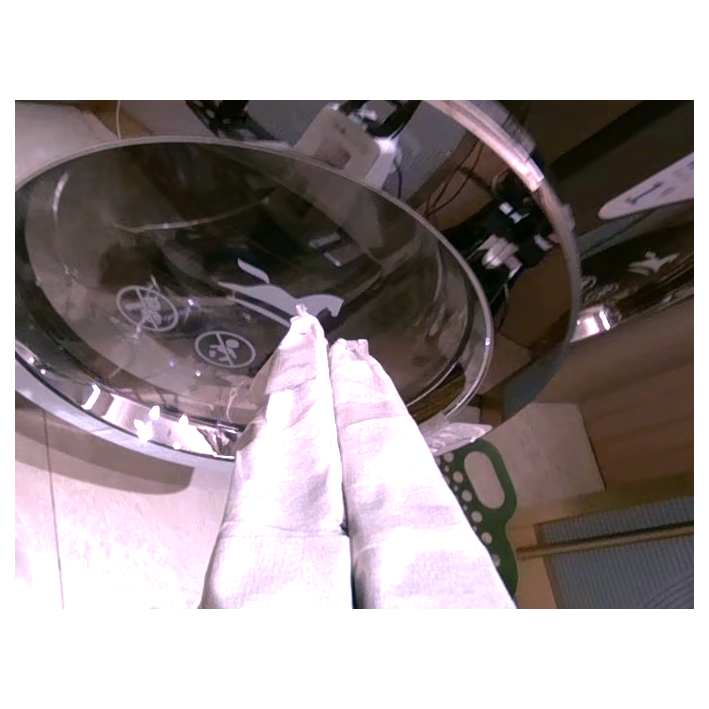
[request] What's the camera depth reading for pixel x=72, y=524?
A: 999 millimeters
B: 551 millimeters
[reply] A
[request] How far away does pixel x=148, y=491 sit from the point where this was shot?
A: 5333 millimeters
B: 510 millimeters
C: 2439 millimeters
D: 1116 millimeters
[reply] D
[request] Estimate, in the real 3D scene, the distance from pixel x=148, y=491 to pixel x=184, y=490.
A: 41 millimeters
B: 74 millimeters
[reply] B
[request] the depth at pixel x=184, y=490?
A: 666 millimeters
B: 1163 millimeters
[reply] B
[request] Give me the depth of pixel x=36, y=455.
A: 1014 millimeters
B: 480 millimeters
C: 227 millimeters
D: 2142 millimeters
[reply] A
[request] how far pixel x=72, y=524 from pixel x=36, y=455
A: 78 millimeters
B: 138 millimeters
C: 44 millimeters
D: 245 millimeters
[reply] B
